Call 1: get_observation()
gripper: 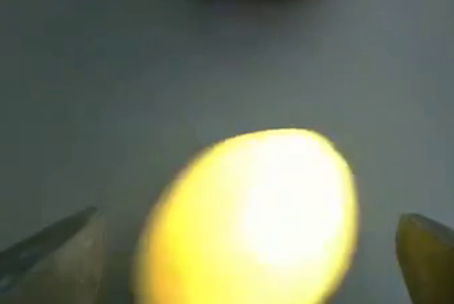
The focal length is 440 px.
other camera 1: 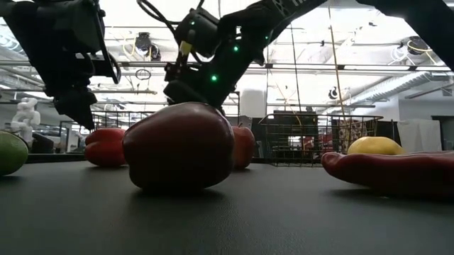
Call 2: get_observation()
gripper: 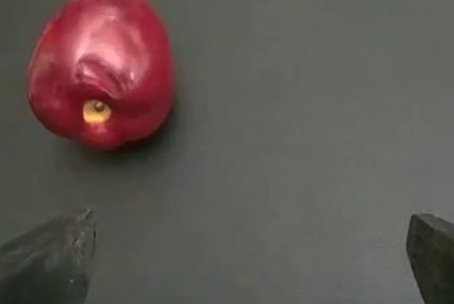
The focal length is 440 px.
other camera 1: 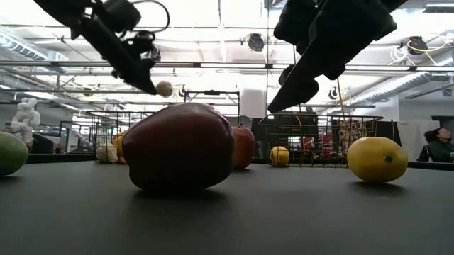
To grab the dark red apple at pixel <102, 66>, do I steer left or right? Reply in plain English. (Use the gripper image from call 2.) That's left.
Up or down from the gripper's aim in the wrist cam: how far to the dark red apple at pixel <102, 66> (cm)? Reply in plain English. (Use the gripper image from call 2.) Move 2.3 centimeters up.
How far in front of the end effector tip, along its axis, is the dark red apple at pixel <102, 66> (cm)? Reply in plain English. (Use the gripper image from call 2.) 9.7 centimeters from the fingertips.
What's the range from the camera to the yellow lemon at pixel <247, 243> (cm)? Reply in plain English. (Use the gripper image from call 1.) I'd say 10.5 centimeters.
